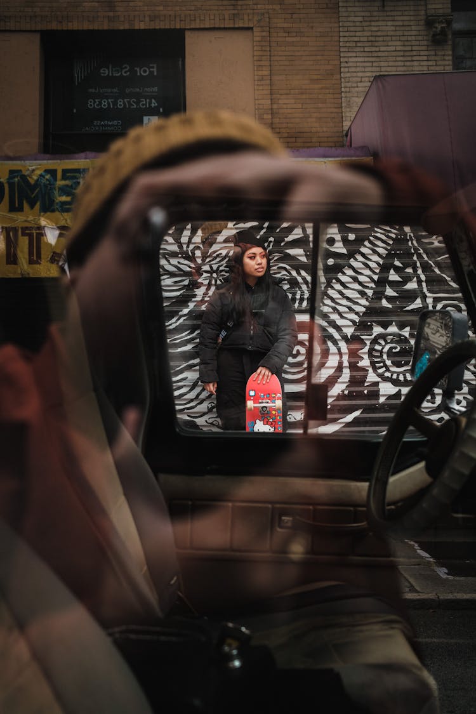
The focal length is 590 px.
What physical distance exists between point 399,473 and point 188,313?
199 centimetres

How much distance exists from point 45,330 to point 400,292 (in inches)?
233

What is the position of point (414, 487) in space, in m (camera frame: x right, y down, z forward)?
(0.60, 0.44, 2.02)

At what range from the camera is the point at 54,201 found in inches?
71.4

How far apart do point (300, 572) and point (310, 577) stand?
0.15 feet

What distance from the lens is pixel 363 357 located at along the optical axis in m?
6.13

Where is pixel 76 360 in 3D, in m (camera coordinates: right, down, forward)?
(-0.37, 0.01, 1.34)

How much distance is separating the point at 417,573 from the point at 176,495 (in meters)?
2.09

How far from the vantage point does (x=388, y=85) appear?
657cm

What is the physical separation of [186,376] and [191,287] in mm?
467

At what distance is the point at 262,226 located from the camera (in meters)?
2.59

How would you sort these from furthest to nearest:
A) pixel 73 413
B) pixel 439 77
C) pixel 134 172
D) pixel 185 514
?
pixel 439 77
pixel 185 514
pixel 73 413
pixel 134 172

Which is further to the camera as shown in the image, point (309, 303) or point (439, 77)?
point (439, 77)

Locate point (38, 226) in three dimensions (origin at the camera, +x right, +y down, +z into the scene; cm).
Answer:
(-53, -34, 156)

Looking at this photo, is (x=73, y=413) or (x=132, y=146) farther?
(x=73, y=413)

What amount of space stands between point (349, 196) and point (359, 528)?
4.19 feet

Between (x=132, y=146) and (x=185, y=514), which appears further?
(x=185, y=514)

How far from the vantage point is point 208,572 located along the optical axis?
2.32 m

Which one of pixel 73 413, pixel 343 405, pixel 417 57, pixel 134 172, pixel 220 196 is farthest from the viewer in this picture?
pixel 417 57

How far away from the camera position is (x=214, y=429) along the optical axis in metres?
2.57

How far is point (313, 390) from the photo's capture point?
2.60 m

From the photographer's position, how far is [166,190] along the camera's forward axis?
1289mm

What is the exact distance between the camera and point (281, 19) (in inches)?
306
